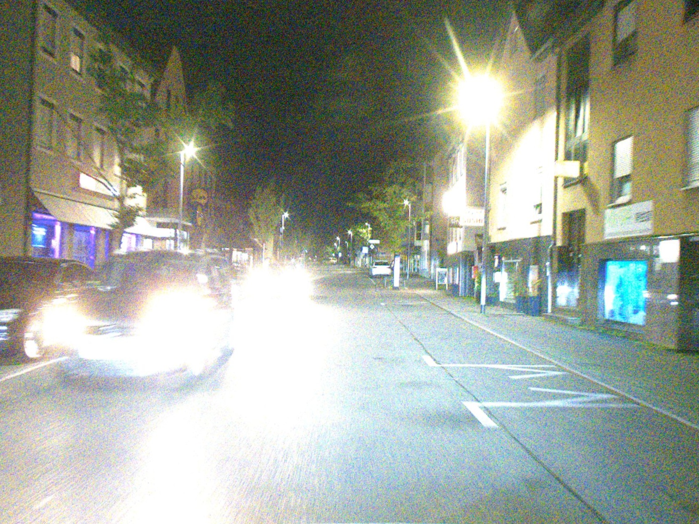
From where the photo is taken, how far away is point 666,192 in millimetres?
14102

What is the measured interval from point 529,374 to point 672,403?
8.13 feet

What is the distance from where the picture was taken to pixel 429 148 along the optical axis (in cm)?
5603

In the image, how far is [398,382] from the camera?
9.41 metres

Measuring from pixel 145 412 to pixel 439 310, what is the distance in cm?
1724

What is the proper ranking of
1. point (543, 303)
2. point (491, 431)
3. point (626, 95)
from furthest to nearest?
point (543, 303) → point (626, 95) → point (491, 431)

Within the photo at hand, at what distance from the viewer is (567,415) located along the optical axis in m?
7.40

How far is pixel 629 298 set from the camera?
55.0 feet

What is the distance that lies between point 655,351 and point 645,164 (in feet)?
13.5

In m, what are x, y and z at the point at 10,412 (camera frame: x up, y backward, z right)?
(-1.46, -7.35, -3.46)

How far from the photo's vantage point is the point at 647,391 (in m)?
8.64

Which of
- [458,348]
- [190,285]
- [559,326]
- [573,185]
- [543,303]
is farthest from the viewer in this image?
[543,303]

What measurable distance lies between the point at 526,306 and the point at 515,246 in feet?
9.19

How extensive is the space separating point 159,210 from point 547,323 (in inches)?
1066

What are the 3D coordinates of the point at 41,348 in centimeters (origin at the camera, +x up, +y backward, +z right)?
(-121, -1064, -456)

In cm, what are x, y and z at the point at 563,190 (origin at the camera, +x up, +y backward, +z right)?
(188, -1984, 592)

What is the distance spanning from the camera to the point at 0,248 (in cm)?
2123

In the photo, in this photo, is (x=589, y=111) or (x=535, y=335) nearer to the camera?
(x=535, y=335)

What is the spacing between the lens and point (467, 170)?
3361 cm

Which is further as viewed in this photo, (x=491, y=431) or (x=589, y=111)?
(x=589, y=111)

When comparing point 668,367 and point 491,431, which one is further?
point 668,367

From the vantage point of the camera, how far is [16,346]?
33.0 feet

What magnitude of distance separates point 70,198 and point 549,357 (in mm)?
18131
